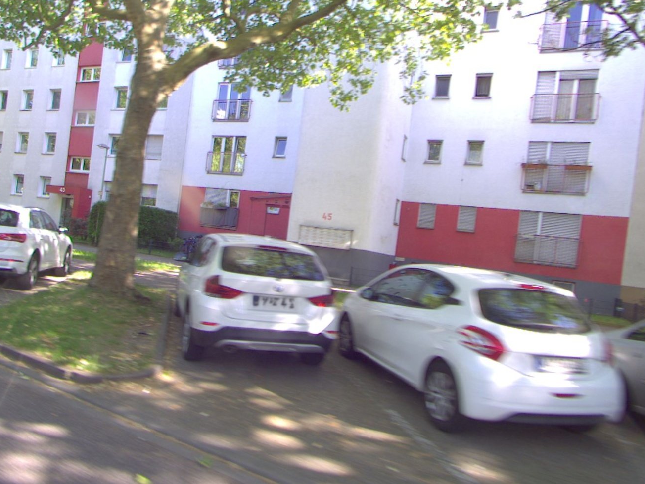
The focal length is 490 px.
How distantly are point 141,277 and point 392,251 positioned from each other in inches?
464

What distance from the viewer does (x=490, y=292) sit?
4.60 m

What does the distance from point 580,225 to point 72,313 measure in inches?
741

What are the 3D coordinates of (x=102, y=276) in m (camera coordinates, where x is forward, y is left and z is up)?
(7.77, 3.59, -0.54)

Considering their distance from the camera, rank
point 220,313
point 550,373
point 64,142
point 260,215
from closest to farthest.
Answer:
1. point 550,373
2. point 220,313
3. point 260,215
4. point 64,142

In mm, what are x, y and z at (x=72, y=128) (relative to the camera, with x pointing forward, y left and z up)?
(30198, 15722, 6887)

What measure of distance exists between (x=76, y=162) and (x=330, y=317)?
3044 centimetres

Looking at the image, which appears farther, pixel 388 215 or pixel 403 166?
pixel 403 166

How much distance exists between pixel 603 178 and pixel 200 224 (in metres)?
18.7

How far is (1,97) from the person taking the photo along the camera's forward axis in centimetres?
3324

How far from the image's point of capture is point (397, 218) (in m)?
22.1

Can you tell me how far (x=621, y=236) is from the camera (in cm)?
1914

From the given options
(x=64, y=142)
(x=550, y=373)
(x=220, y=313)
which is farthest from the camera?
(x=64, y=142)

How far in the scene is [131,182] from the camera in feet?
25.5

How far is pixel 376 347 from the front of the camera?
235 inches

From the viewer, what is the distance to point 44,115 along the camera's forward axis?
1227 inches

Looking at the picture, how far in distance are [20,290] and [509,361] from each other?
9.03 m

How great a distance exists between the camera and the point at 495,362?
4218 millimetres

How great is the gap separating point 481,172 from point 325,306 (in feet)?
56.4

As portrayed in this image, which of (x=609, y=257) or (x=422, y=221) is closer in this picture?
(x=609, y=257)

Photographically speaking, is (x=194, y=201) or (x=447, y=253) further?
(x=194, y=201)

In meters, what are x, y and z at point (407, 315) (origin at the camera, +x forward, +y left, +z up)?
(5.35, -0.93, -0.78)

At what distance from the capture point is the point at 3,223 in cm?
867
